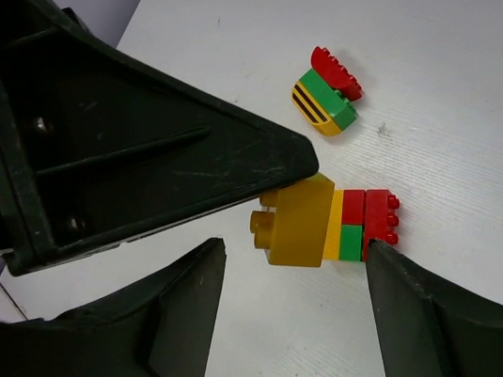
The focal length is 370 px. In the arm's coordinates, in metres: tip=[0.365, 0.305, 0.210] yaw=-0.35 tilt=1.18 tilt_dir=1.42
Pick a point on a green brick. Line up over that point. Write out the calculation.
Green brick: pixel (350, 247)
Spot straight below the gripper: (293, 246)
Gap right in the picture ≈ -0.031 m, after correcting for the viewing angle (in raw pixels, the point is right of the landing spot)
Gap up in the picture ≈ 0.023 m
Picture right, in the arm's axes = (cos(yaw), sin(yaw)) = (cos(-0.35), sin(-0.35)) = (0.939, -0.343)
Picture up, in the arm's axes = (-sin(yaw), cos(yaw)) = (0.343, 0.939)
Move = gap right × picture right + gap up × picture up = -0.031 × (0.939, -0.343) + 0.023 × (0.343, 0.939) = (-0.021, 0.032) m
Goal = tip + move = (0.365, 0.305) + (-0.021, 0.032) = (0.344, 0.337) m
Distance to move = √((-0.021)² + 0.032²) = 0.038 m
Lined up before the move (within 0.02 m)? 0.038 ≥ 0.02, so no
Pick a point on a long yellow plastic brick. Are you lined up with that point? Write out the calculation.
Long yellow plastic brick: pixel (331, 255)
Spot straight below the gripper: (293, 246)
Gap right in the picture ≈ -0.049 m, after correcting for the viewing angle (in raw pixels, the point is right of the landing spot)
Gap up in the picture ≈ 0.017 m, after correcting for the viewing angle (in raw pixels, the point is below the landing spot)
Picture right, in the arm's axes = (cos(yaw), sin(yaw)) = (cos(-0.35), sin(-0.35)) = (0.939, -0.343)
Picture up, in the arm's axes = (-sin(yaw), cos(yaw)) = (0.343, 0.939)
Move = gap right × picture right + gap up × picture up = -0.049 × (0.939, -0.343) + 0.017 × (0.343, 0.939) = (-0.040, 0.033) m
Goal = tip + move = (0.365, 0.305) + (-0.040, 0.033) = (0.325, 0.338) m
Distance to move = √((-0.040)² + 0.033²) = 0.052 m
Lined up (within 0.02 m)? 0.052 ≥ 0.02, so no
